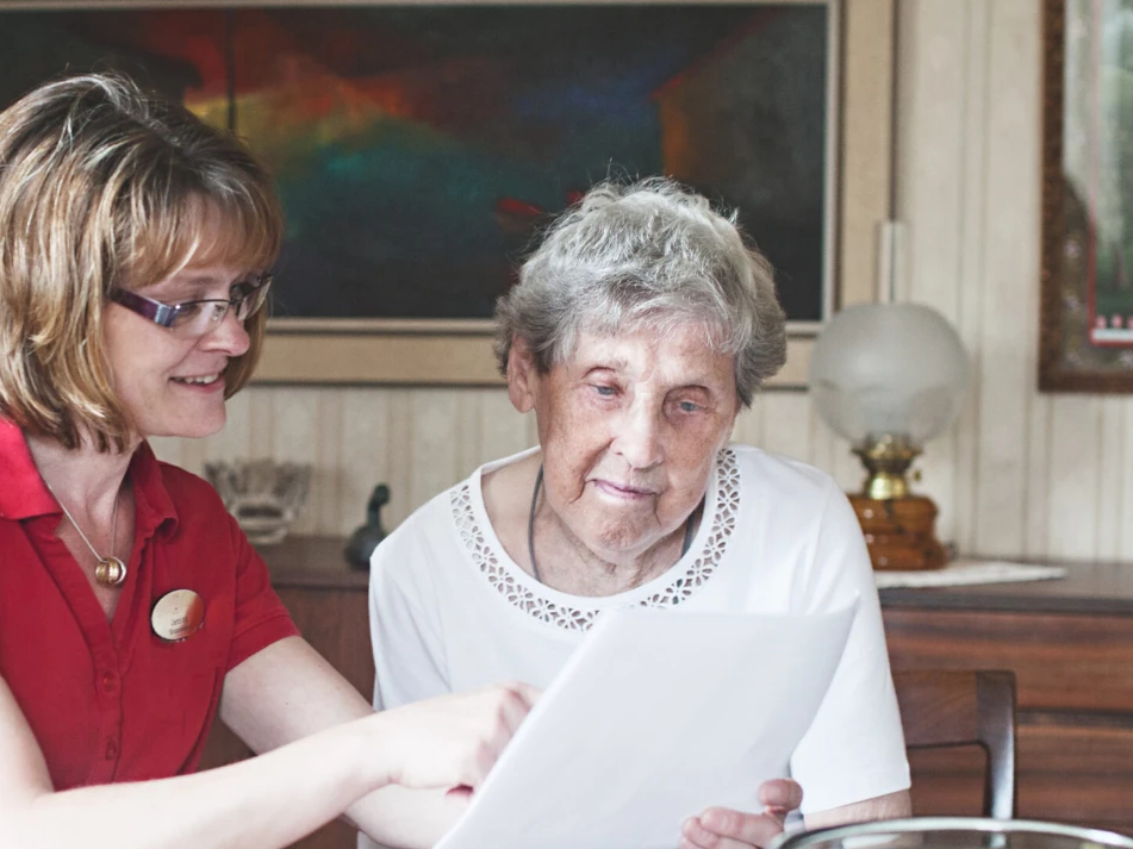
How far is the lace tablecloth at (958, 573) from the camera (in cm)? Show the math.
Edges: (874, 579), (1064, 567)
True span ≈ 30.7 cm
Apparent span = √((1064 - 874)² + (579 - 567)²) = 190 px
Focal length ≈ 1870 px
Depth = focal length · true span / apparent span = 1870 · 30.7 / 190 = 302.2 cm
